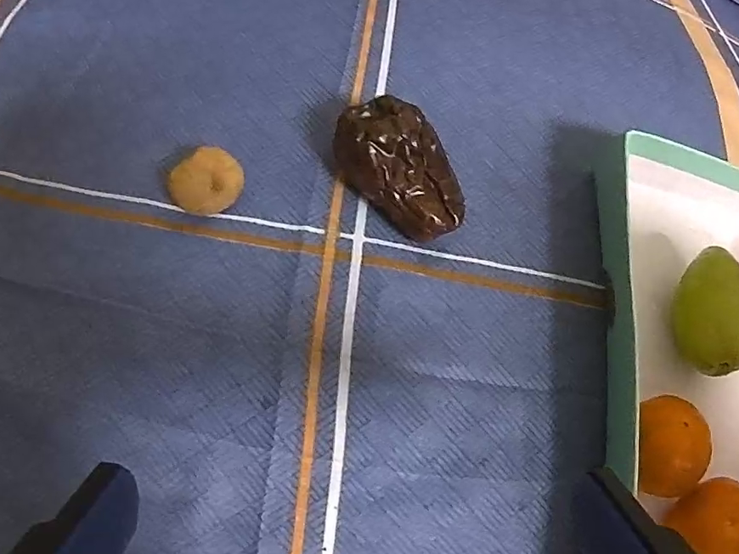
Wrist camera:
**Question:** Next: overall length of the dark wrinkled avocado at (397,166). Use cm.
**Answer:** 5.4 cm or so.

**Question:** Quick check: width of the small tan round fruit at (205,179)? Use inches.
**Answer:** 1.0 in wide.

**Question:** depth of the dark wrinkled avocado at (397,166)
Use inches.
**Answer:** Approximately 6.7 in.

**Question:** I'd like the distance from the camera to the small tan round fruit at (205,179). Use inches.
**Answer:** Estimated at 6.7 in.

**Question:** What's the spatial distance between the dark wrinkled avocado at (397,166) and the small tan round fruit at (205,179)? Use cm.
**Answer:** Roughly 6.6 cm in a straight line.

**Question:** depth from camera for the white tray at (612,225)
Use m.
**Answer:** Roughly 0.184 m.

